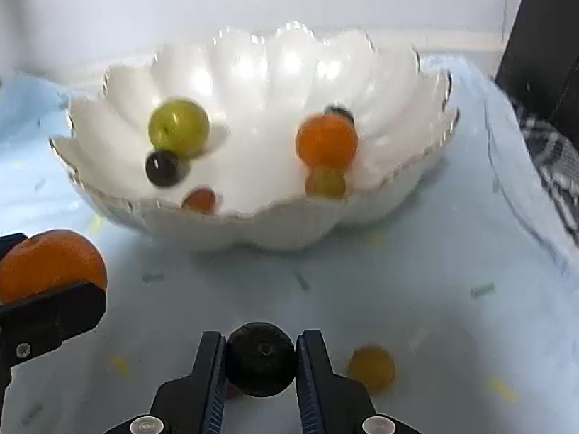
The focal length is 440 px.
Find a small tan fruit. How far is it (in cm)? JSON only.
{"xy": [370, 367], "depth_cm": 18.3}
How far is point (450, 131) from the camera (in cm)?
22.9
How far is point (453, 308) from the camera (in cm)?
21.1
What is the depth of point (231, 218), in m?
0.202
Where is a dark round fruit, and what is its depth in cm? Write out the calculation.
Pixel: (260, 360)
Edge pixels: (261, 322), (261, 397)
Span in the image = 397 − 322 = 75 px
True span ≈ 2.1 cm
Distance from the camera = focal length × true span ÷ span in the image = 440 × 2.1 ÷ 75 = 12.3 cm
